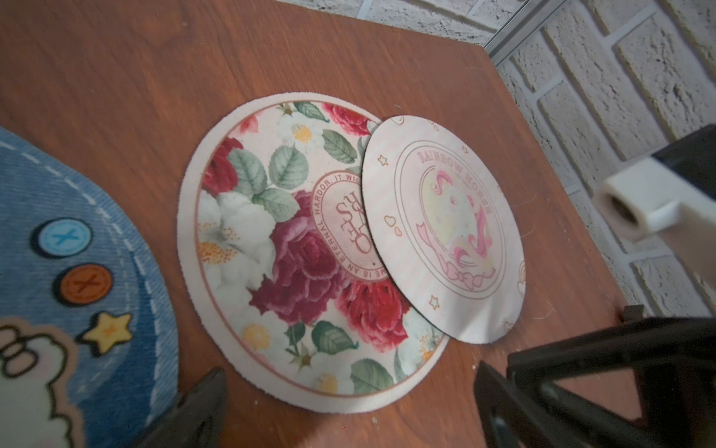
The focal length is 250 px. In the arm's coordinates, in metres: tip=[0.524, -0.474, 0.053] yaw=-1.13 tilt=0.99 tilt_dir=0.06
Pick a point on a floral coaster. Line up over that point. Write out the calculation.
Floral coaster: pixel (309, 319)
Spot straight below the gripper: (322, 367)
Offset right in the image: about -0.008 m
Offset up in the image: about 0.019 m
Image right, in the arm's axes = (cos(yaw), sin(yaw)) = (cos(-1.13), sin(-1.13)) = (0.427, -0.904)
Image up, in the arm's axes = (-sin(yaw), cos(yaw)) = (0.904, 0.427)
Move = offset right * image right + offset up * image up = -0.008 * (0.427, -0.904) + 0.019 * (0.904, 0.427) = (0.014, 0.015) m
New position = tip + move = (0.524, -0.474) + (0.014, 0.015) = (0.538, -0.459) m
Distance to move = sqrt(0.014^2 + 0.015^2) = 0.021 m
Lined up before the move (within 0.02 m)? 0.021 >= 0.02, so no
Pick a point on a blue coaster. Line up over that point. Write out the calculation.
Blue coaster: pixel (88, 325)
Spot straight below the gripper: (322, 367)
Offset right in the image: about -0.088 m
Offset up in the image: about 0.014 m
Image right, in the arm's axes = (cos(yaw), sin(yaw)) = (cos(-1.13), sin(-1.13)) = (0.427, -0.904)
Image up, in the arm's axes = (-sin(yaw), cos(yaw)) = (0.904, 0.427)
Move = offset right * image right + offset up * image up = -0.088 * (0.427, -0.904) + 0.014 * (0.904, 0.427) = (-0.025, 0.086) m
New position = tip + move = (0.524, -0.474) + (-0.025, 0.086) = (0.499, -0.388) m
Distance to move = sqrt((-0.025)^2 + 0.086^2) = 0.090 m
Lined up before the move (within 0.02 m)? 0.090 >= 0.02, so no
